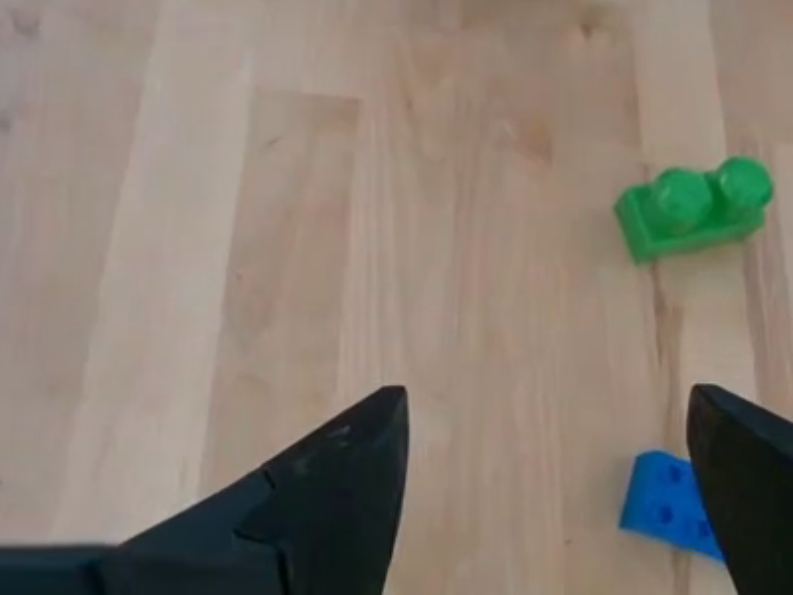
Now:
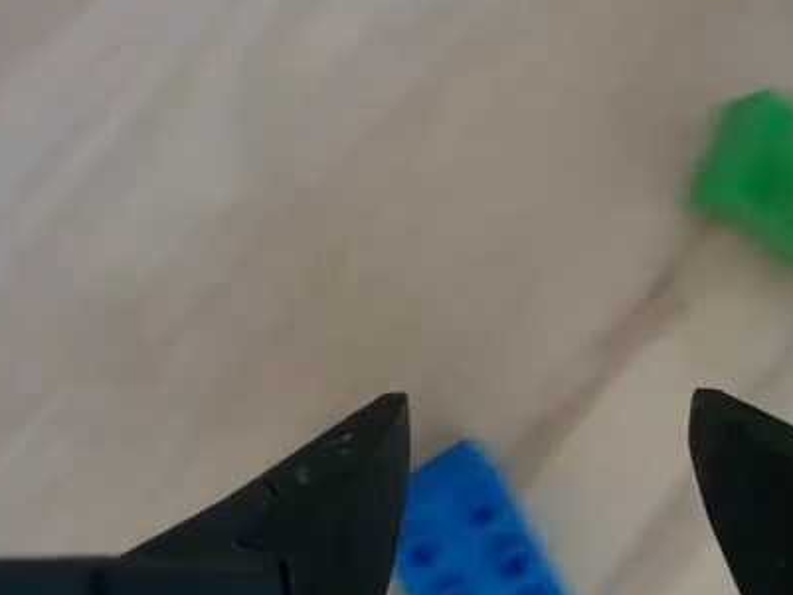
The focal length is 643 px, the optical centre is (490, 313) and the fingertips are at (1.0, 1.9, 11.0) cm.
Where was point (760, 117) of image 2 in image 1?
[634, 203]
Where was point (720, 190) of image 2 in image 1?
[644, 246]
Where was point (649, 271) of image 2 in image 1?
[648, 306]
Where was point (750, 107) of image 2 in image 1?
[626, 203]
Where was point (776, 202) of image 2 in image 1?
[673, 233]
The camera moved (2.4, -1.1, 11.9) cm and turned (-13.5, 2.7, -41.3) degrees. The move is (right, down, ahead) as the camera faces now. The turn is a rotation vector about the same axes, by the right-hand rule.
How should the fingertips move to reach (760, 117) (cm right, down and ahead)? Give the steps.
In image 1: (634, 203)
Lens distortion: small
Without the rotation = (634, 203) rotated by (13.5, -2.7, 41.3) degrees = (702, 174)
Shift in x = 702 − 760 = -58 px
Pixels from centre = 702 − 490 = 212 px
Depth = (focal length × move right − pixels from centre × move ahead) / shift = (643 × 2.4 − 212 × 11.9) / (-58) = (1543.2 − 2522.8) / (-58) = -979.6 / (-58) = 16.9 cm
Right of the camera = (x − centre x) × depth / focal length = (760 − 490) × 16.9 / 643 = 7.1 cm
Down from the camera = (y − centre y) × depth / focal length = (117 − 313) × 16.9 / 643 = -5.2 cm
From the fingertips = (right, down, depth) − fingertips = (7.1, -5.2, 16.9) − (1.0, 1.9, 11.0) = (6.1, -7.1, 5.9) cm
Is that point where the fingertips would close? no
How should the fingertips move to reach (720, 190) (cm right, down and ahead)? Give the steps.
In image 1: (644, 246)
Lens distortion: small
Without the rotation = (644, 246) rotated by (13.5, -2.7, 41.3) degrees = (678, 215)
Shift in x = 678 − 720 = -42 px
Pixels from centre = 678 − 490 = 188 px
Depth = (focal length × move right − pixels from centre × move ahead) / shift = (643 × 2.4 − 188 × 11.9) / (-42) = (1543.2 − 2237.2) / (-42) = -694 / (-42) = 16.5 cm
Right of the camera = (x − centre x) × depth / focal length = (720 − 490) × 16.5 / 643 = 5.9 cm
Down from the camera = (y − centre y) × depth / focal length = (190 − 313) × 16.5 / 643 = -3.2 cm
From the fingertips = (right, down, depth) − fingertips = (5.9, -3.2, 16.5) − (1.0, 1.9, 11.0) = (4.9, -5.1, 5.5) cm
Is that point where the fingertips would close? no
